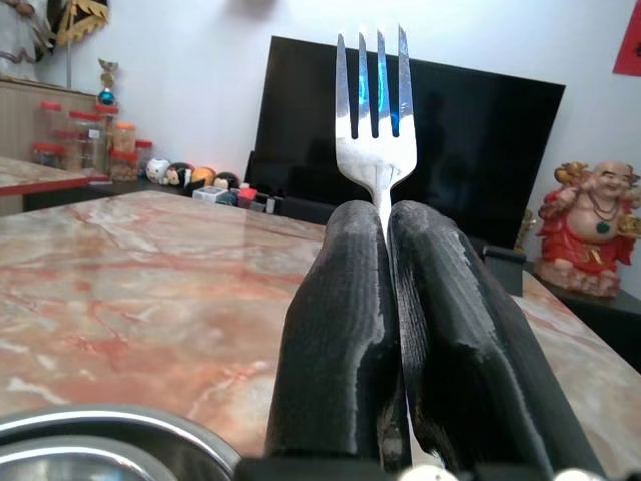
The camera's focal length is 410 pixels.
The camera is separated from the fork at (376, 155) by 5 in.
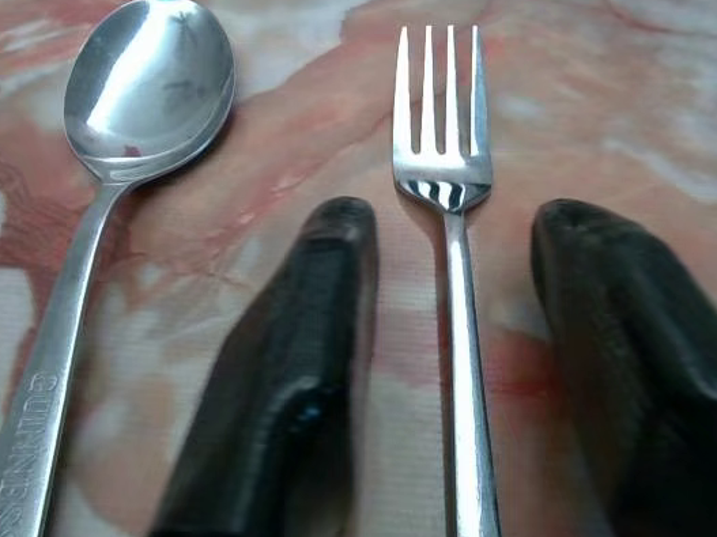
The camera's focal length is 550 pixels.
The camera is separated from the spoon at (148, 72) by 6 in.
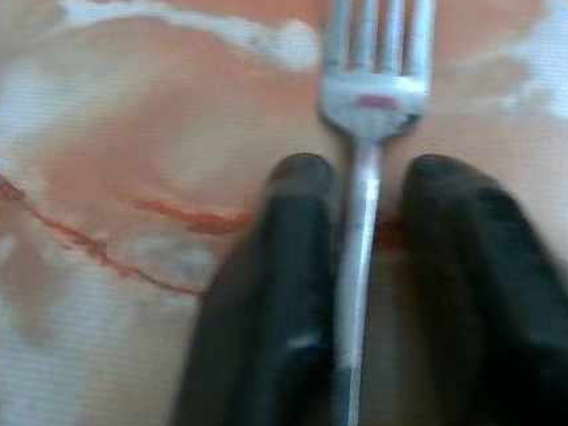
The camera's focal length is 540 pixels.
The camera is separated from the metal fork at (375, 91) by 5 in.
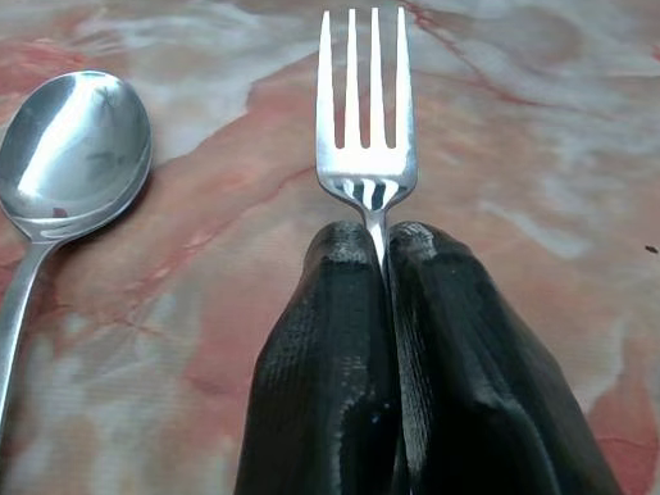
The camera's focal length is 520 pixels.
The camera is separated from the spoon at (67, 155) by 6 in.
